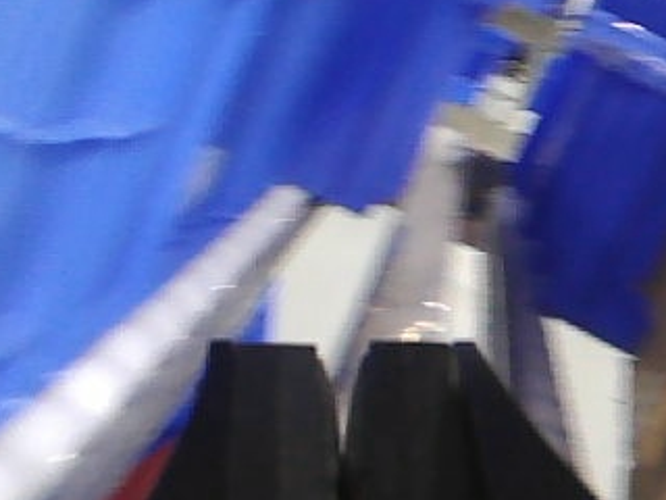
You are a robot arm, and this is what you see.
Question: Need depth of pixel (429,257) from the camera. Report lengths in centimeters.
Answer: About 52.0 centimeters from the camera.

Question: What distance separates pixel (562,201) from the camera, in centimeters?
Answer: That's 61.8 centimeters.

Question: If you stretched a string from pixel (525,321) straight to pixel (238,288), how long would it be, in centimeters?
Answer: Around 20.6 centimeters, point to point.

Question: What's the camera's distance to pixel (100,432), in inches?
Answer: Looks like 12.2 inches.

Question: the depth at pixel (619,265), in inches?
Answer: Estimated at 23.5 inches.

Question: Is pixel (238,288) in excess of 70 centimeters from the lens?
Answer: no

